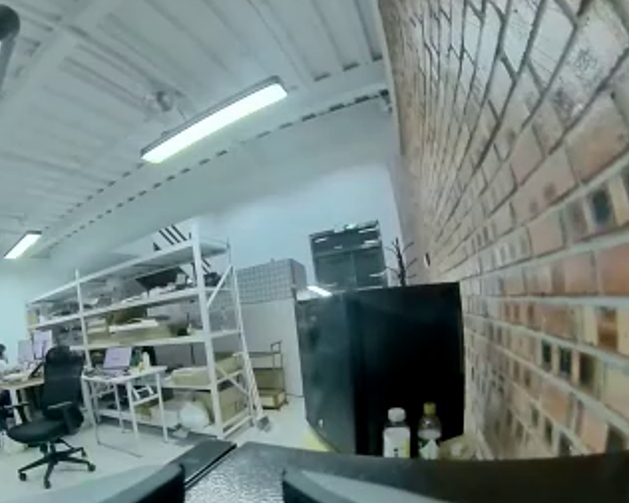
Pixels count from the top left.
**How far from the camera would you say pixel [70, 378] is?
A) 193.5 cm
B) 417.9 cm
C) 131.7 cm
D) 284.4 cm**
A) 193.5 cm

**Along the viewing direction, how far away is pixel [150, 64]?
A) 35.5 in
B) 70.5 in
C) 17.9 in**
B) 70.5 in

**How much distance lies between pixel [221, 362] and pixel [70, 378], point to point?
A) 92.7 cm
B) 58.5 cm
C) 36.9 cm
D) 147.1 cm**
D) 147.1 cm

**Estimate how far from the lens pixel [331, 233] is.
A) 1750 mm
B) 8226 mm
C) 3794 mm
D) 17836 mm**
C) 3794 mm

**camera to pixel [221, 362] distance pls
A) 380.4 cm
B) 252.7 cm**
B) 252.7 cm

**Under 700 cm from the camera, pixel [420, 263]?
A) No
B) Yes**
B) Yes

